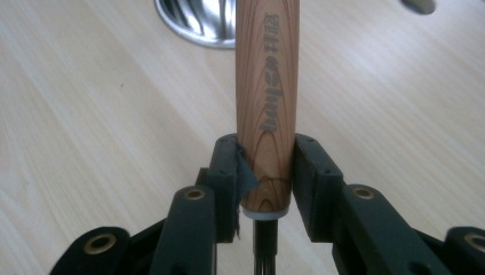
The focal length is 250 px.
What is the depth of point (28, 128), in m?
0.197
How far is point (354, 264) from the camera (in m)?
0.066
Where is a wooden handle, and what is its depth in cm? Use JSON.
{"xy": [267, 17], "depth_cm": 8.1}
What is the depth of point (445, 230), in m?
0.200
